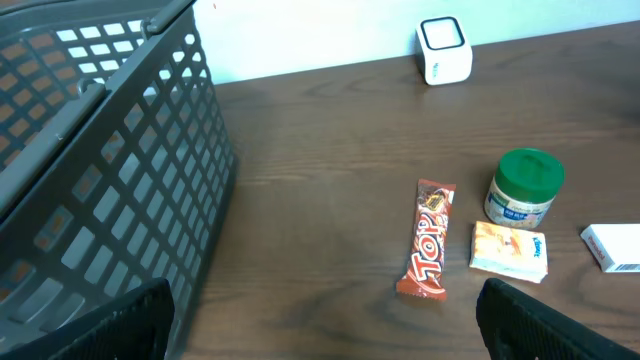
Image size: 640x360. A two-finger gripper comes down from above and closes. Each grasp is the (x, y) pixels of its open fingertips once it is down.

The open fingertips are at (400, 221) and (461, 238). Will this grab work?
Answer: Yes

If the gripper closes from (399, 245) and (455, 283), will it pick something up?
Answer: Yes

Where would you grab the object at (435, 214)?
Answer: [[405, 229], [454, 237]]

